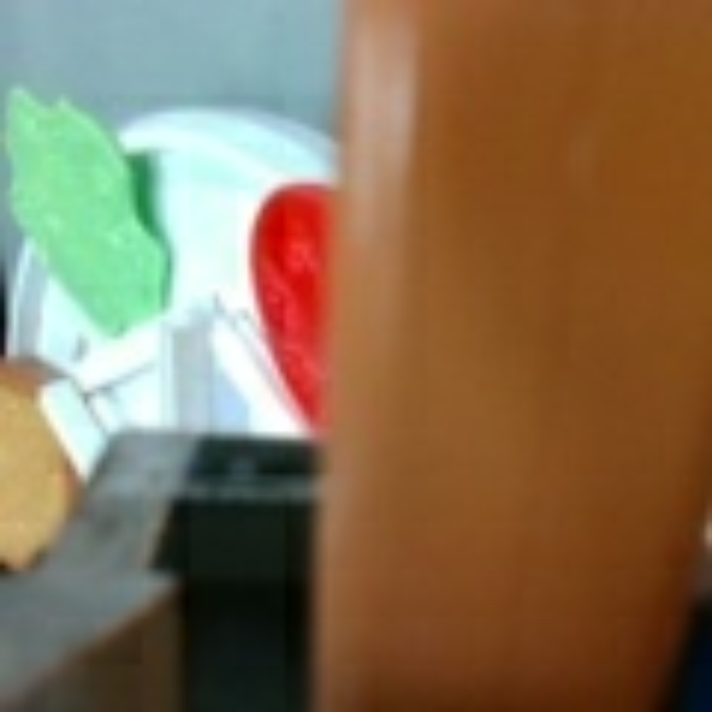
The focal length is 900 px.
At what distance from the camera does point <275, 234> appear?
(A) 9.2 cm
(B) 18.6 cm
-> B
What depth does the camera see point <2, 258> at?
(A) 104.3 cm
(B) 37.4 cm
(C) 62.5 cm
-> B
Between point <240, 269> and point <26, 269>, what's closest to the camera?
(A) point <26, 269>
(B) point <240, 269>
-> B
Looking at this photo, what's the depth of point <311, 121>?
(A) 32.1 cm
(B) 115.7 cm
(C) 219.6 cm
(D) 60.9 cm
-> A
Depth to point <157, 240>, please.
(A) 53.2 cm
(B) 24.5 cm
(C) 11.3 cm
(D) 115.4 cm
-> B
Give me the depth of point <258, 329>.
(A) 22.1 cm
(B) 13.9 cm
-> A
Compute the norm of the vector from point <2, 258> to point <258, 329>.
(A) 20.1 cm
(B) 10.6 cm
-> A
